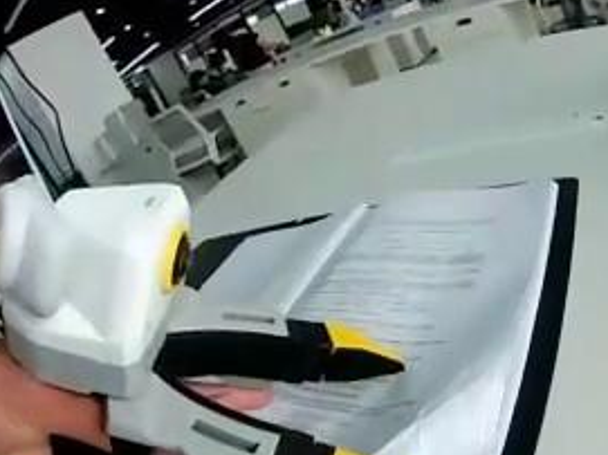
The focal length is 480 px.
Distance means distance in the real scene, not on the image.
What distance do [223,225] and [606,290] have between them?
53.9 centimetres

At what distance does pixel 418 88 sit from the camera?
88.4 centimetres

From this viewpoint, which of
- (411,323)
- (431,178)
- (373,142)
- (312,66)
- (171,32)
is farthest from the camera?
(171,32)

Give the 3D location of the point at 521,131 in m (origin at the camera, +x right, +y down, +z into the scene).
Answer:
(0.239, -0.116, 0.486)

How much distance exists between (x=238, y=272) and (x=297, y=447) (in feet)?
1.121

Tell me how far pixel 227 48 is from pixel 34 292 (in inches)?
215.04

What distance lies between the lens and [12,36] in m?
4.005

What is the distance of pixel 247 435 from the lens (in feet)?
0.548

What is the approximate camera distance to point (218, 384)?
0.238 meters

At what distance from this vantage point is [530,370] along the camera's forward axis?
21.2 cm

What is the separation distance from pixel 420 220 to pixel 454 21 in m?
2.181

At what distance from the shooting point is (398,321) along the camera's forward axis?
0.938 feet

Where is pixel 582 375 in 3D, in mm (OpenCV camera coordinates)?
(136, 67, 194)

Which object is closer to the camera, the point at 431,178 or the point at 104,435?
the point at 104,435

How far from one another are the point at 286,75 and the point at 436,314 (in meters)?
2.701

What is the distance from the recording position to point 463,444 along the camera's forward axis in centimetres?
18.3

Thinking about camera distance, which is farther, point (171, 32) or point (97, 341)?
point (171, 32)

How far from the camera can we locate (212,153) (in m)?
3.303

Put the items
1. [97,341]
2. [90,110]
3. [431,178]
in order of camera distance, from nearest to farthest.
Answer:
[97,341], [431,178], [90,110]

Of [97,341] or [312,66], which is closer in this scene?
[97,341]

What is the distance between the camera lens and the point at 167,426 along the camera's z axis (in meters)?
0.160

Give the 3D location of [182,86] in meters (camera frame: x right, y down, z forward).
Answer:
(-1.424, -1.711, 5.347)

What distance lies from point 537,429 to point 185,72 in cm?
571.8
